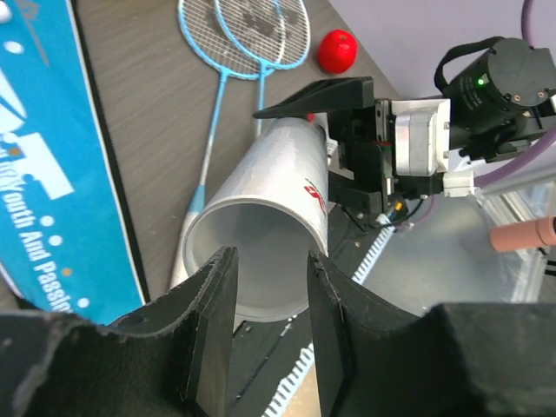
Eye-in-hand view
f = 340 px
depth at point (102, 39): 47.8 centimeters
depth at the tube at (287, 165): 19.1 centimeters
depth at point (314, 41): 70.0 centimeters
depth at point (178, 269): 43.9 centimeters
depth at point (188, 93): 52.6 centimeters
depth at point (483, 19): 63.8 centimeters
